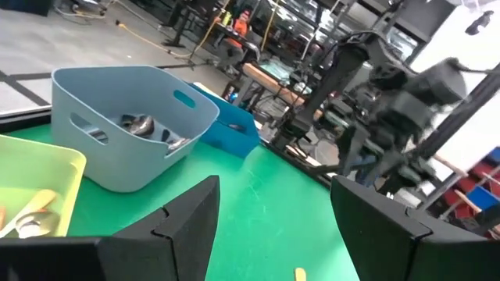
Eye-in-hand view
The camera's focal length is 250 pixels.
Does the blue bin seen at <99, 94> fit in 10 centimeters of space side to side? -> no
Which is nearer to us in this shot, the spoon seen at <37, 223> or the blue bin seen at <99, 94>? -> Between the spoon seen at <37, 223> and the blue bin seen at <99, 94>, the lens is nearest to the spoon.
Between the spoon seen at <37, 223> and the blue bin seen at <99, 94>, how far is it? -> A straight line from the blue bin seen at <99, 94> to the spoon seen at <37, 223> would be 23.9 centimeters long.
